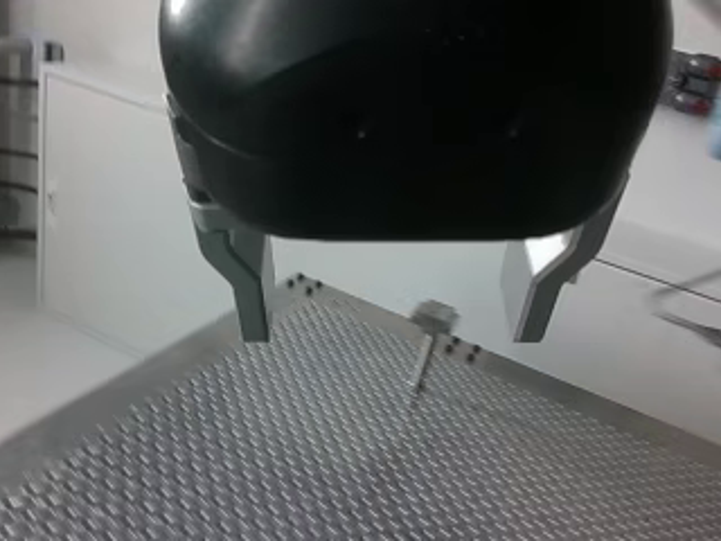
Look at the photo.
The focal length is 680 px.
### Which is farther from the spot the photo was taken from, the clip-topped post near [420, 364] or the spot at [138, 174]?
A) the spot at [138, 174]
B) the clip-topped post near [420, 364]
A

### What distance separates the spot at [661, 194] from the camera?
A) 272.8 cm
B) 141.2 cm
B

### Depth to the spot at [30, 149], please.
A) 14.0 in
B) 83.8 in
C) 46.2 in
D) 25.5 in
B

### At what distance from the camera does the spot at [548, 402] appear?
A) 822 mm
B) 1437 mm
A

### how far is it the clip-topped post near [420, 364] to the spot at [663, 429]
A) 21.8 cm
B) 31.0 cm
B

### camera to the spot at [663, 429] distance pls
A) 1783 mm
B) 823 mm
B

